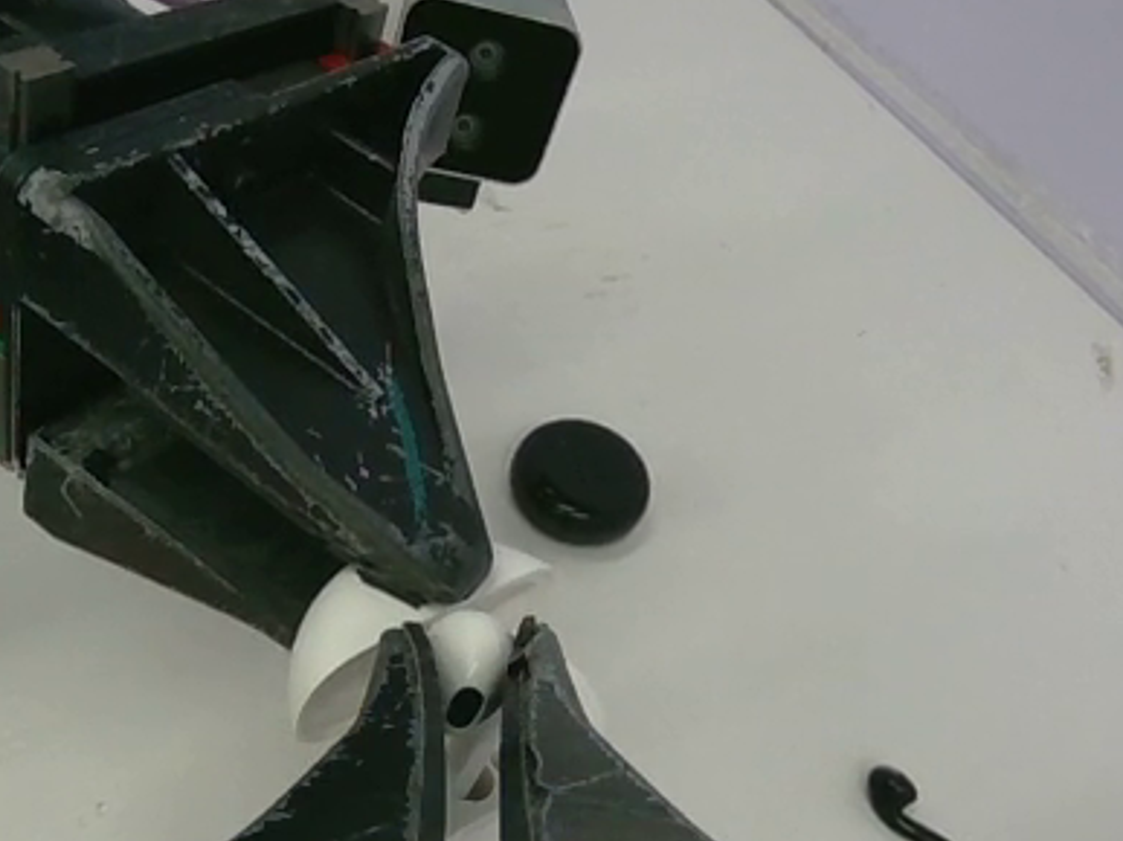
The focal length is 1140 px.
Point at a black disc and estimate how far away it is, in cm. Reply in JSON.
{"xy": [576, 474], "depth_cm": 38.6}
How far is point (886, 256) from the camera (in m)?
0.53
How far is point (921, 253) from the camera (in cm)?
53.8
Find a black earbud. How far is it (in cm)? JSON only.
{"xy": [892, 793], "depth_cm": 34.9}
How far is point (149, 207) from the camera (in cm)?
16.7
